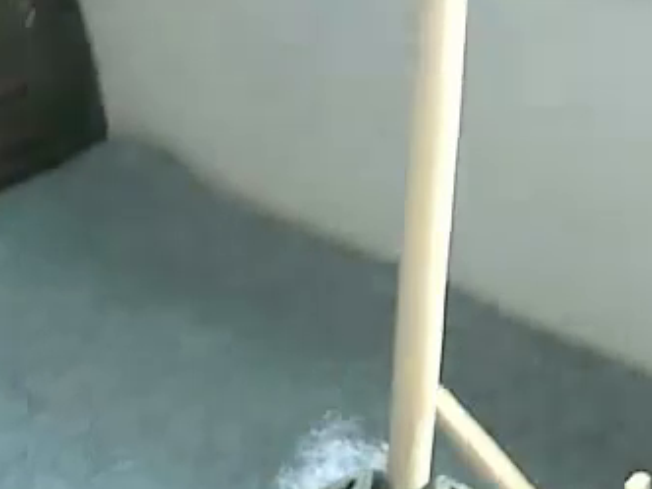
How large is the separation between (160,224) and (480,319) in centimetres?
25.0

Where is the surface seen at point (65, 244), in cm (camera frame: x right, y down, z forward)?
(-18.0, 0.2, 66.1)

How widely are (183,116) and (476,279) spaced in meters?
0.258

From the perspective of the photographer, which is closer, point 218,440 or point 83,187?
point 218,440

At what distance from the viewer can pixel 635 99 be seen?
1.414 feet

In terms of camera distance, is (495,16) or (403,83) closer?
(495,16)

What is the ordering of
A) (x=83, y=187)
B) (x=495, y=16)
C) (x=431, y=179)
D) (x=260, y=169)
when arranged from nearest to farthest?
(x=431, y=179), (x=495, y=16), (x=260, y=169), (x=83, y=187)

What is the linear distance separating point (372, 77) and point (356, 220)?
0.364 ft

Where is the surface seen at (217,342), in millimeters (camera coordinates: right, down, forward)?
(-67, 61, 562)

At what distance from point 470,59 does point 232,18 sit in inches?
7.10

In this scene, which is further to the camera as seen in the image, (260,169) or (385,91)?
(260,169)

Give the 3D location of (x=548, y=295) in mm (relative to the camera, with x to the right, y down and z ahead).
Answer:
(136, 30, 531)

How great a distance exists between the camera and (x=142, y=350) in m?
0.562

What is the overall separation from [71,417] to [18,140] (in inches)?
10.62

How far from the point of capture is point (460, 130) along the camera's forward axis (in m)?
0.516

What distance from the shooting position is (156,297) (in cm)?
60.2

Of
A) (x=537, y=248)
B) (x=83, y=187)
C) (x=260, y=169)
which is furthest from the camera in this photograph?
(x=83, y=187)

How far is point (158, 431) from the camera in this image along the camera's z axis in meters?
0.507

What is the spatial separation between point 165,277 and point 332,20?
0.206 m

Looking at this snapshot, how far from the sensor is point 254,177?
66.5 cm

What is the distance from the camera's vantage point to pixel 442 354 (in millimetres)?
532

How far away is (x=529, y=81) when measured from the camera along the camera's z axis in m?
0.468

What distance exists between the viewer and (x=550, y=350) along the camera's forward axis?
1.719 feet
